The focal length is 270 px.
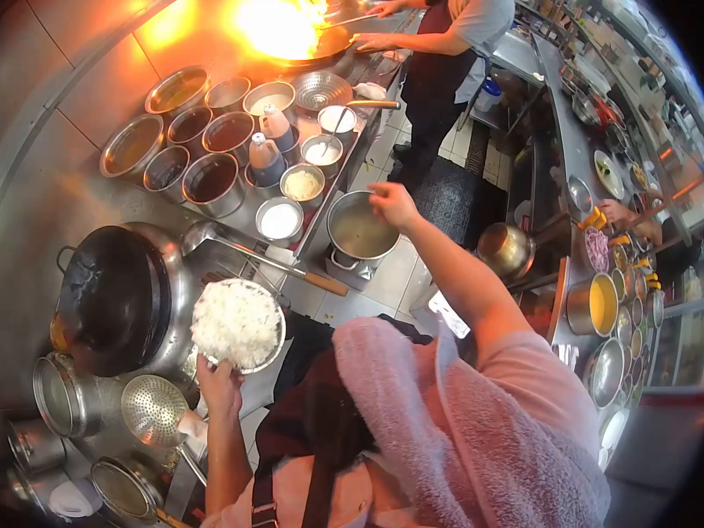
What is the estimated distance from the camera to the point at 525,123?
5.378ft

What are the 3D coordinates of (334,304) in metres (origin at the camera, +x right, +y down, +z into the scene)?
(-0.095, 0.226, 1.489)

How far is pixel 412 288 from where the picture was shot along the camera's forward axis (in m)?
1.53

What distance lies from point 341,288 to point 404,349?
15.50 inches

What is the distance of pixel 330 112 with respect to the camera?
748 millimetres

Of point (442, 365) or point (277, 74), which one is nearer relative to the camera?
point (442, 365)

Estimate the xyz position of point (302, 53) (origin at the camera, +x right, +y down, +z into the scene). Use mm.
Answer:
(-182, -897, 874)

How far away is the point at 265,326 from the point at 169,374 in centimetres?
50.4

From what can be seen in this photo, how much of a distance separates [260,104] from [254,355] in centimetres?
80.5

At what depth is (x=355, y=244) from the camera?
3.376 ft

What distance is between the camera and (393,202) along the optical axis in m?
0.51

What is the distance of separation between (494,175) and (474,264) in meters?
1.80

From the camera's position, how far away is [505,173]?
173.8 cm

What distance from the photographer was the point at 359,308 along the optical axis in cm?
147.9

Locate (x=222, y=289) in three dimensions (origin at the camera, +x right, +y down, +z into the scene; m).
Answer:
(-0.221, 0.044, 0.423)

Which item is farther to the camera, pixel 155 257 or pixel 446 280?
pixel 155 257

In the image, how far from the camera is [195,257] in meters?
0.76

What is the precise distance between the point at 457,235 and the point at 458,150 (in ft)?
2.46

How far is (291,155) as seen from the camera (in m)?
0.79

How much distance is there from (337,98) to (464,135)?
4.765ft

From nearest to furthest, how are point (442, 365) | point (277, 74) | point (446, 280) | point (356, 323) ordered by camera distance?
1. point (442, 365)
2. point (356, 323)
3. point (446, 280)
4. point (277, 74)

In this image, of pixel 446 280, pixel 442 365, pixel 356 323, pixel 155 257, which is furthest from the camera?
pixel 155 257
